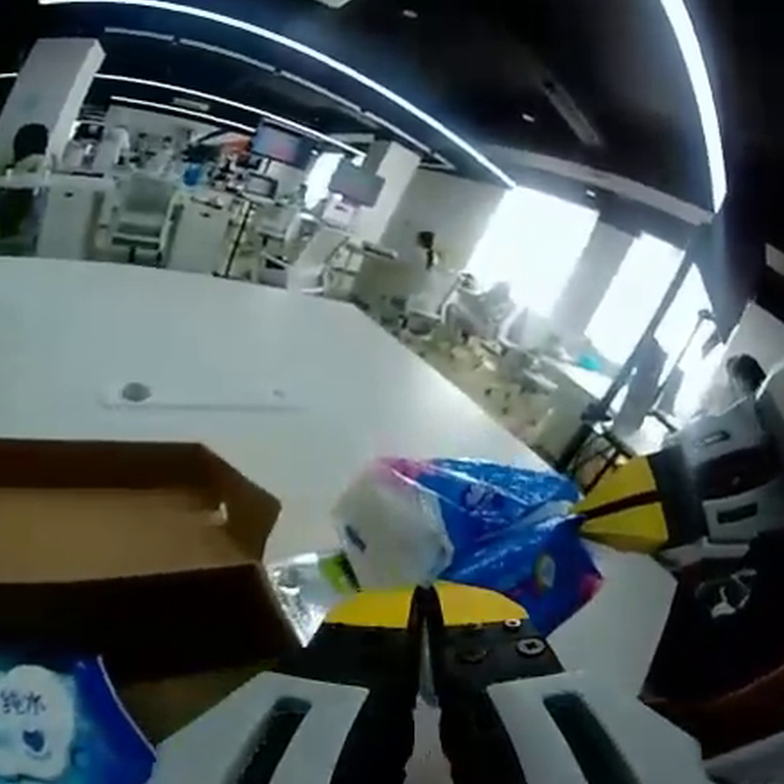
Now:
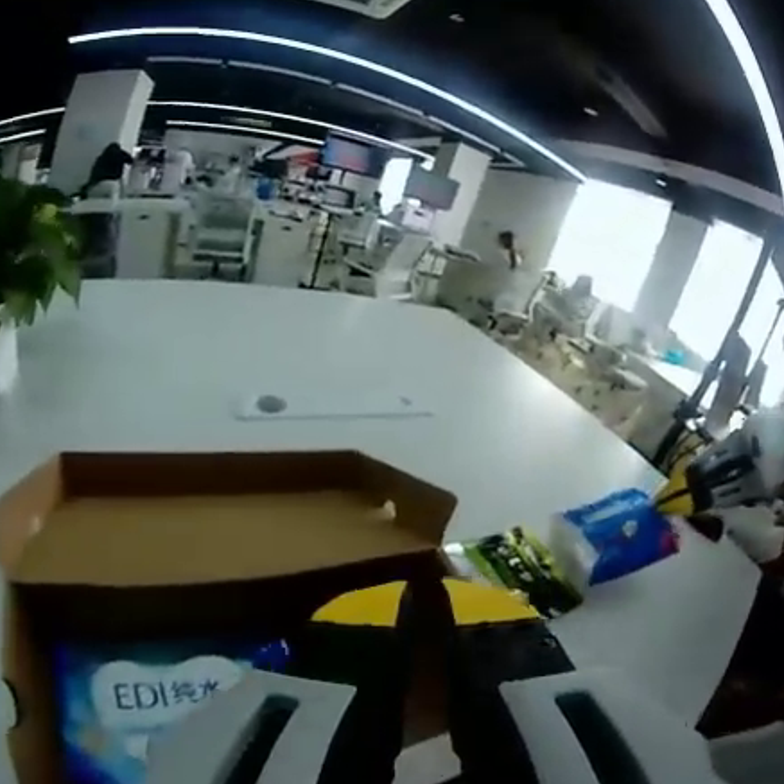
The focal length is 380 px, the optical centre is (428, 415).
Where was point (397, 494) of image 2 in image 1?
[232, 496]
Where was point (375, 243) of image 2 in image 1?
[295, 236]
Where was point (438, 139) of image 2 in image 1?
[371, 135]
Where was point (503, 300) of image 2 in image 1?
[416, 299]
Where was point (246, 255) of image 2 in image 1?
[163, 241]
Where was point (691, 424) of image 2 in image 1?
[598, 427]
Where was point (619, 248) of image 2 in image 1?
[540, 255]
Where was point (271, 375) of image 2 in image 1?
[150, 362]
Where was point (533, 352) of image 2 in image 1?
[445, 353]
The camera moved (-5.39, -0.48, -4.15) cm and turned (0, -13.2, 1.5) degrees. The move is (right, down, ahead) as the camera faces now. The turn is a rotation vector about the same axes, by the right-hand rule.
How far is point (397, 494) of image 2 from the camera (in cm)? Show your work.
Same point in image 1: (232, 496)
Lens distortion: too large to triangulate
Depth by eye ≈ 30.9 cm
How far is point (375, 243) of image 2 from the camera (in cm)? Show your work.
Same point in image 1: (295, 236)
Lens distortion: too large to triangulate
Depth by eye ≈ 453.0 cm
